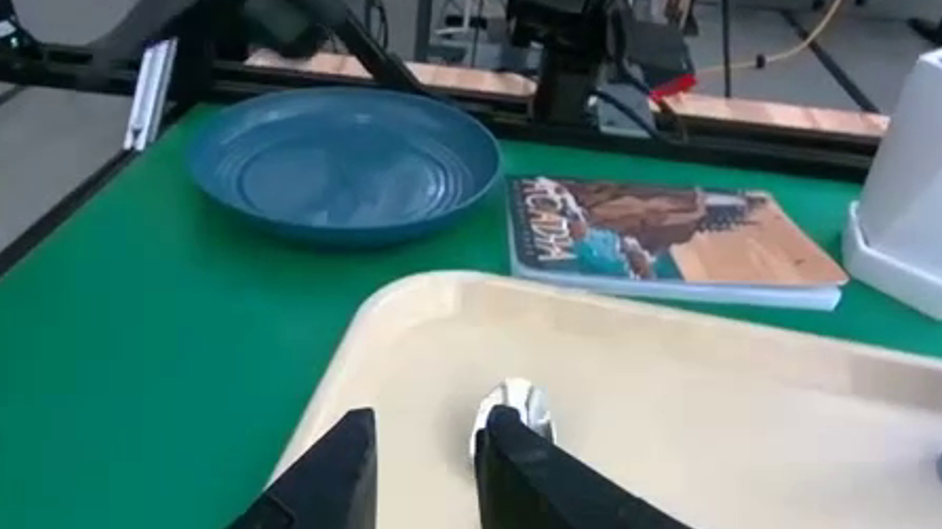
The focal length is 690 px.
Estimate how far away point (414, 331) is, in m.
0.418
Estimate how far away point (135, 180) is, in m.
0.557
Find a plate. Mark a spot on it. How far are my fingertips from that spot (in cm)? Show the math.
Where the fingertips would meet: at (441, 451), depth ≈ 10.9 cm
Plate: at (348, 167), depth ≈ 57.4 cm
Ahead = object depth - fingertip depth = 57.4 - 10.9 = 46.5 cm
Right of the fingertips ≈ -3.3 cm
Down from the fingertips ≈ -15.9 cm
Distance = √(ahead² + right² + down²) = √(46.5² + (-3.3)² + (-15.9)²) = 49.3 cm
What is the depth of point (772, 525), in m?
0.315
